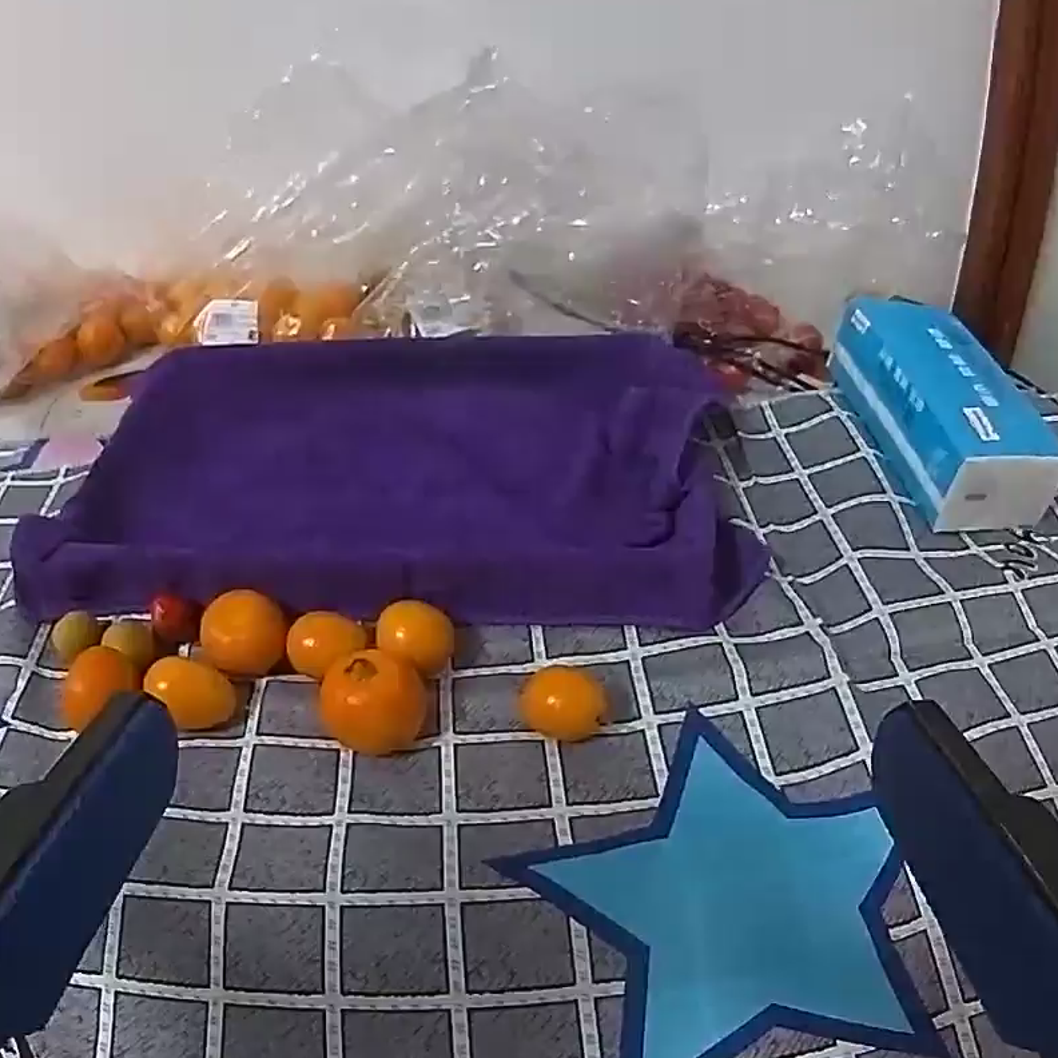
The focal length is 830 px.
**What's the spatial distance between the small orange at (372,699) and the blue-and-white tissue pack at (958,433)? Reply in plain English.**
The distance separating the small orange at (372,699) and the blue-and-white tissue pack at (958,433) is roughly 31.8 cm.

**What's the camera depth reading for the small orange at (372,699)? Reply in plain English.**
The scene depth at the small orange at (372,699) is 30.8 cm.

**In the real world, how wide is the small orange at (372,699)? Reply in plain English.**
The span of the small orange at (372,699) from edge to edge is 4.2 cm.

